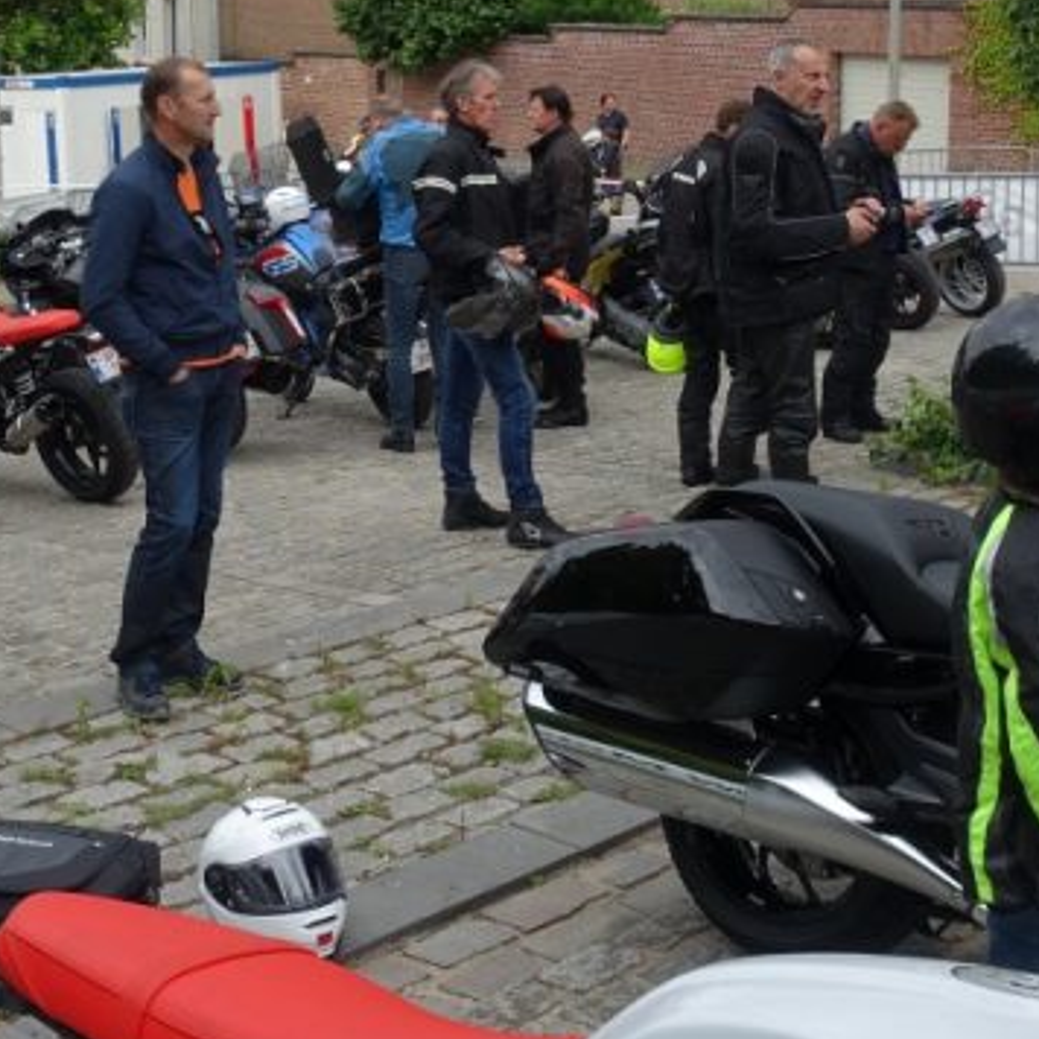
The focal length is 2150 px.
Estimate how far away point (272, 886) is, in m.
2.730
